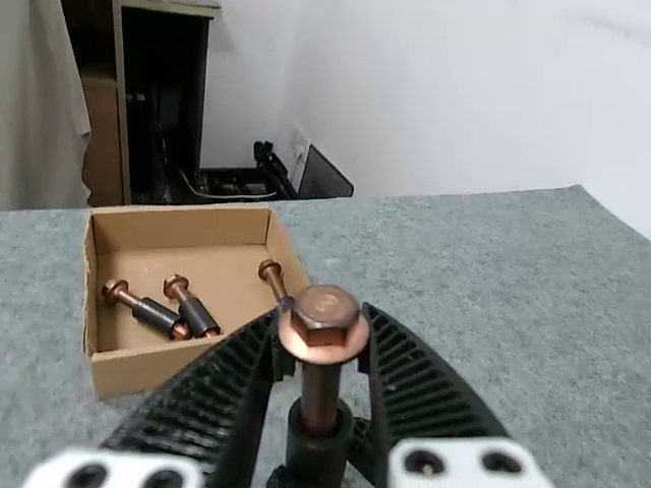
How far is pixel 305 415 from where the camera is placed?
0.14 m

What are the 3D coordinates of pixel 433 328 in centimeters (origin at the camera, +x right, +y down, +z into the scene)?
(10.7, 7.9, 40.6)

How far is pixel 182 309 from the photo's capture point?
35.2 cm

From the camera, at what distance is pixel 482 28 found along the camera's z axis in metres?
0.78

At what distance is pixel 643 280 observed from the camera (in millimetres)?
503

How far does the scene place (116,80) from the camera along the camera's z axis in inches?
45.27

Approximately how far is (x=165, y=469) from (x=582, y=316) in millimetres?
464

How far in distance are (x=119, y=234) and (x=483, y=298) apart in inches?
13.49

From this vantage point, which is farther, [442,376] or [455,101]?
[455,101]

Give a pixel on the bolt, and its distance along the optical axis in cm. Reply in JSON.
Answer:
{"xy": [318, 322], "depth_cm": 10.8}

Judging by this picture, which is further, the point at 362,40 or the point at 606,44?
the point at 362,40

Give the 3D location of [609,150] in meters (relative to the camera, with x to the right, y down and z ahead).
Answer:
(0.396, -0.118, 0.617)

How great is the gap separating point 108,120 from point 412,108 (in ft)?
2.53

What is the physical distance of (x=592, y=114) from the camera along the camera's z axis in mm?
631

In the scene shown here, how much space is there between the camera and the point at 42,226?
1.544 feet

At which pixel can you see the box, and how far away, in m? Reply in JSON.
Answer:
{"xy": [152, 366], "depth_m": 0.295}

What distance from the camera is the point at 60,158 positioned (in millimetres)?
969

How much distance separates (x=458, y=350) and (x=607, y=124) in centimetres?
43.1

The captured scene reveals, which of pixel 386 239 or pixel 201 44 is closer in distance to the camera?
pixel 386 239
